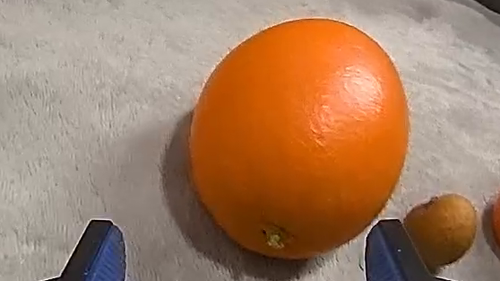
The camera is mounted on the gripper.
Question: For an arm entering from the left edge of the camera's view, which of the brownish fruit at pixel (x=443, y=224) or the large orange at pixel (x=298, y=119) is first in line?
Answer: The large orange.

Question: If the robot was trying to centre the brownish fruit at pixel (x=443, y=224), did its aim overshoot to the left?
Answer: Yes.

